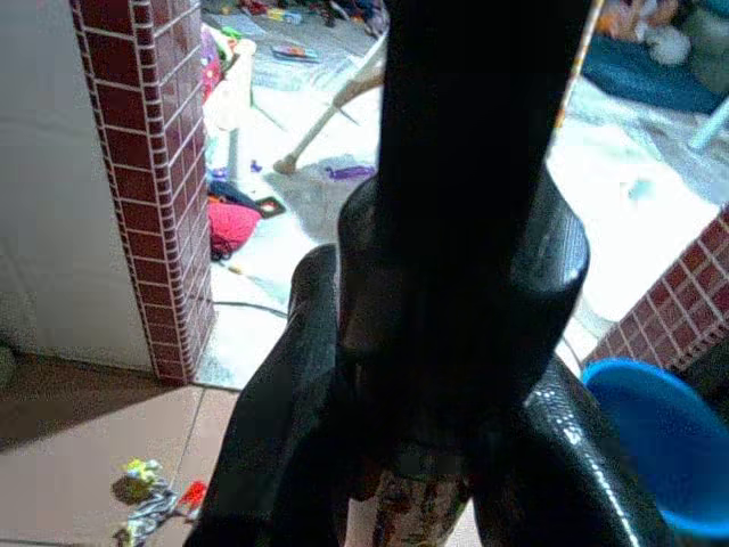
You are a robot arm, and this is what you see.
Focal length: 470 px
Report the depth value at the spot at [284, 173].
(A) 209.2 centimetres
(B) 88.0 centimetres
(C) 135.7 centimetres
(D) 57.1 centimetres
-> (C)
Given 200 centimetres, is the spot at [587, 325] nearer the camera than that?
(A) Yes
(B) No
-> (A)
Camera distance of the spot at [21, 241]?
(A) 63.3 centimetres
(B) 99.4 centimetres
-> (A)
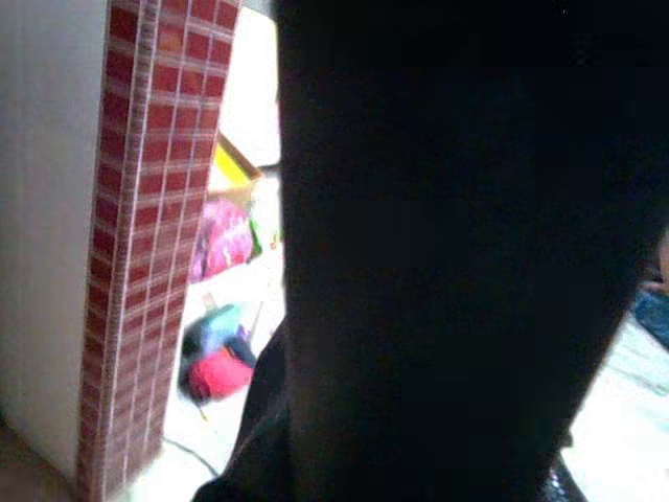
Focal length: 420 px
Report the depth value at the spot at [65, 27].
(A) 212.5 centimetres
(B) 54.3 centimetres
(C) 107.4 centimetres
-> (B)
Given 4.7 centimetres, is the spot at [506, 460] nearer the camera than that?
(A) Yes
(B) No
-> (B)
Camera distance of the spot at [455, 162]?
(A) 2.9 centimetres
(B) 5.4 centimetres
-> (B)
